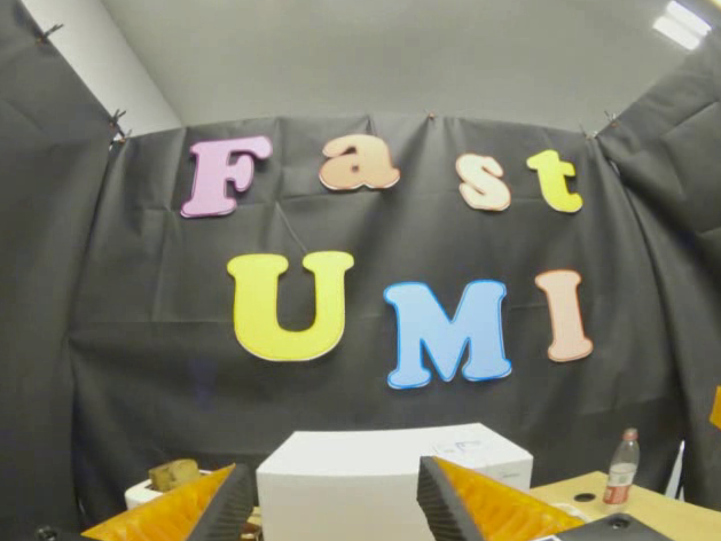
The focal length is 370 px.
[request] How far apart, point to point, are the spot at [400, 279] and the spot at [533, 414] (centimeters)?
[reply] 60.9 cm.
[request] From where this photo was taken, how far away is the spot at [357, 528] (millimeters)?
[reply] 435 mm.
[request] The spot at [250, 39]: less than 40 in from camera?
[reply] Nope.
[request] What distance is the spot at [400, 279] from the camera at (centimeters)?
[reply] 104.9 cm.
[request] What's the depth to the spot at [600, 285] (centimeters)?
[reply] 107.6 cm.
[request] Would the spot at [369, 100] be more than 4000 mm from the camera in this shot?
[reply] Nope.
